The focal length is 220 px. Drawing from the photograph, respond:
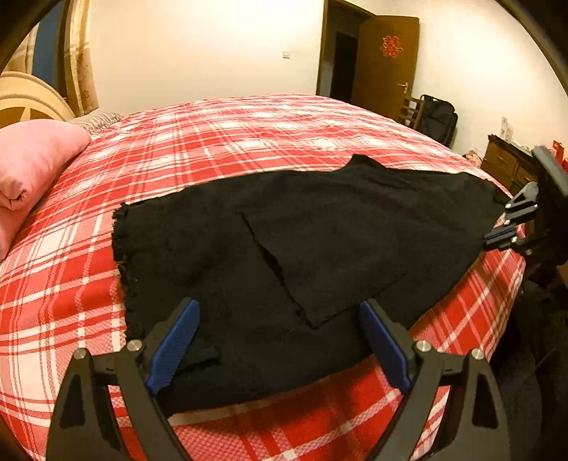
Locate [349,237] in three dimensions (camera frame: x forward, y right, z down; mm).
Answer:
(172, 57, -3)

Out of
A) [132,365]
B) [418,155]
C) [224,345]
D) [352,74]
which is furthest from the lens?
[352,74]

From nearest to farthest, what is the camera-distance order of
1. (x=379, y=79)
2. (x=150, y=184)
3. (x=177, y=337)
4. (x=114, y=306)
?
1. (x=177, y=337)
2. (x=114, y=306)
3. (x=150, y=184)
4. (x=379, y=79)

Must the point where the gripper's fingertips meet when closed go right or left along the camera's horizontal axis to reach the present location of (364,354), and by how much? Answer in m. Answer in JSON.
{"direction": "right", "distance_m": 0.050}

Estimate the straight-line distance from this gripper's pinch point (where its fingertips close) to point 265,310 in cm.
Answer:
1.0

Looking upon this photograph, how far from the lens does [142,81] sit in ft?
4.25

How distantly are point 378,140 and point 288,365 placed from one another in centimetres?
61.6

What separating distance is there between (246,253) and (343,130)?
57.2 centimetres

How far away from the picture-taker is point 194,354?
0.328 feet

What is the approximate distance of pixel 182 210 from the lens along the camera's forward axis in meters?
0.17

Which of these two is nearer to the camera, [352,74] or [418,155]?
[418,155]

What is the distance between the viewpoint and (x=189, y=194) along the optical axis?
0.18 meters

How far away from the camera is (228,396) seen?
8.9cm

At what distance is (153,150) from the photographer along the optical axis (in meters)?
0.39

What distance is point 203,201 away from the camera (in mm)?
181

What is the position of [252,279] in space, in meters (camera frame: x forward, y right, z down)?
(0.140, -0.017, 0.024)

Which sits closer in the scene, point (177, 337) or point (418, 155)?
point (177, 337)

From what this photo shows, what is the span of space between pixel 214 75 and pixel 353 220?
7.422 ft

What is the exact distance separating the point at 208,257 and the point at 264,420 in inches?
4.41

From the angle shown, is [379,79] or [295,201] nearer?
[295,201]

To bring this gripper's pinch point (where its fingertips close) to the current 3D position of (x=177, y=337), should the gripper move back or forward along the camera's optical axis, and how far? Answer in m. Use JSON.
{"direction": "back", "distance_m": 0.046}

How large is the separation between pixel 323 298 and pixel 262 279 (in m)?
0.04

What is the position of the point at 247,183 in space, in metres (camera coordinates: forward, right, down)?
(0.211, -0.030, -0.057)

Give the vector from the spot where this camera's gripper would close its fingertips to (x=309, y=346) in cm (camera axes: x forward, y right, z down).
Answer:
(-2.1, 1.7, 2.2)

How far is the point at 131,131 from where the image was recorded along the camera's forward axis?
1.858 feet

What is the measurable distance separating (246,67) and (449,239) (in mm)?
2404

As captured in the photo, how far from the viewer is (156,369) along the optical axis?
0.06m
